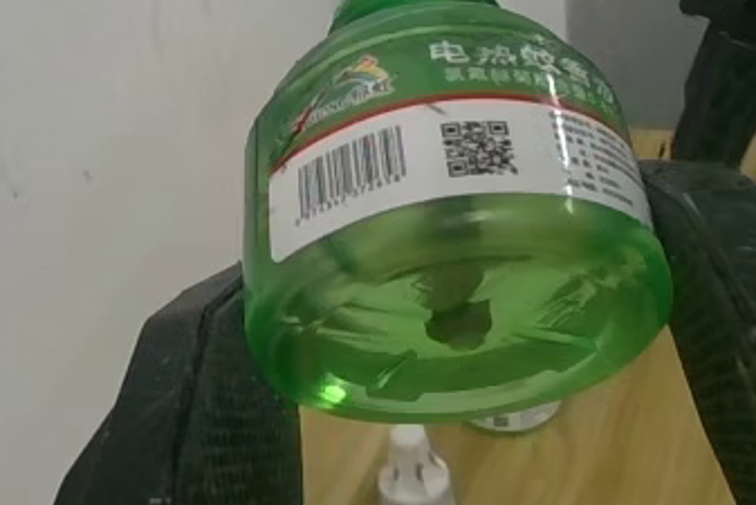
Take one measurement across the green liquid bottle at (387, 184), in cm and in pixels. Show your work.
Real size ≈ 3.8 cm
Endpoints: (247, 184), (640, 184)
Size in the image = 640 − 247 = 393 px
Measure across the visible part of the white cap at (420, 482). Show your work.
Real size ≈ 2.6 cm
Endpoints: (380, 482), (449, 482)
Size in the image = 449 − 380 = 69 px
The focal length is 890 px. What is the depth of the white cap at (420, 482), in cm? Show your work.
Depth = focal length × real size / size in the image = 890 × 2.6 / 69 = 33.5 cm
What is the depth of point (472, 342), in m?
0.09
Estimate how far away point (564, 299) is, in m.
0.09
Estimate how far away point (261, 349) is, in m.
0.08
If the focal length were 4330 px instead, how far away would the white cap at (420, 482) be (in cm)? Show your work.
Depth = focal length × real size / size in the image = 4330 × 2.6 / 69 = 163.2 cm
